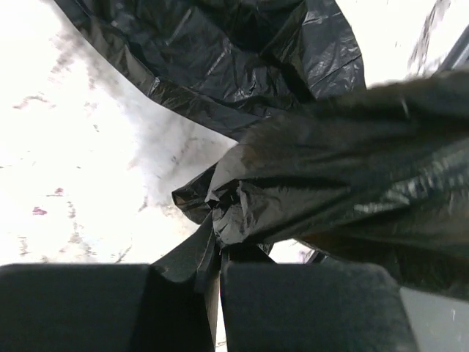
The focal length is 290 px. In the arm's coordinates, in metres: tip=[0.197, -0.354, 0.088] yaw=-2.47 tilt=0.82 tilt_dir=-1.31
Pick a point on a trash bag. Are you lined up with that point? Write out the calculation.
Trash bag: pixel (229, 64)
Going straight down, the gripper lands at: (188, 191)
Error right in the image ≈ 0.027 m
Error up in the image ≈ 0.091 m
Image right, in the arm's axes = (cos(yaw), sin(yaw)) = (cos(-2.47), sin(-2.47)) = (-0.783, -0.622)
Image up, in the arm's axes = (-sin(yaw), cos(yaw)) = (0.622, -0.783)
Move = error right × image right + error up × image up = 0.027 × (-0.783, -0.622) + 0.091 × (0.622, -0.783) = (0.035, -0.088) m
New position = tip + move = (0.197, -0.354) + (0.035, -0.088) = (0.232, -0.442) m
Length of the move = √(0.035² + (-0.088)²) = 0.095 m
Lined up (within 0.02 m)? 0.095 ≥ 0.02, so no
